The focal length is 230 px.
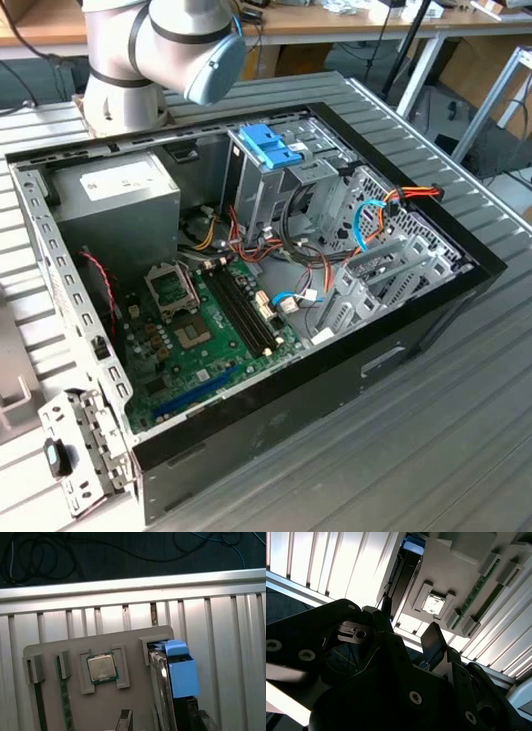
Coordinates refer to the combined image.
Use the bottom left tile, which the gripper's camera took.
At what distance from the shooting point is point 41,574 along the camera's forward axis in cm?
118.1

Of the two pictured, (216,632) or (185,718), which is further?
(216,632)

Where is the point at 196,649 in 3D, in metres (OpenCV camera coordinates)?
(0.093, 0.026, 0.332)

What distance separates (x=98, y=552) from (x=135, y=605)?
3.117ft

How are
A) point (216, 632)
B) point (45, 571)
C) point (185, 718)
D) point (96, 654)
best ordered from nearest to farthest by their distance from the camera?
1. point (185, 718)
2. point (96, 654)
3. point (216, 632)
4. point (45, 571)

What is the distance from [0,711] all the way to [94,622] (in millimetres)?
178

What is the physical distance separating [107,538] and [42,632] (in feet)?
3.232

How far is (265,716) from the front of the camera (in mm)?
328

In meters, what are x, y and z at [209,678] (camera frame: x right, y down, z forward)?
(0.113, 0.069, 0.330)

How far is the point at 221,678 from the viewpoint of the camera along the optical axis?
33.0cm

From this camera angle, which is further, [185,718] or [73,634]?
[73,634]

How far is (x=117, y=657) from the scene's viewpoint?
1.028ft

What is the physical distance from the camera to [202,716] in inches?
5.39

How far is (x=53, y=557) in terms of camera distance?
118.4 centimetres

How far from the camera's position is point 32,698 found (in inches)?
12.47

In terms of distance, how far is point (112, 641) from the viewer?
0.322 metres

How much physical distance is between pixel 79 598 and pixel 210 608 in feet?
0.629
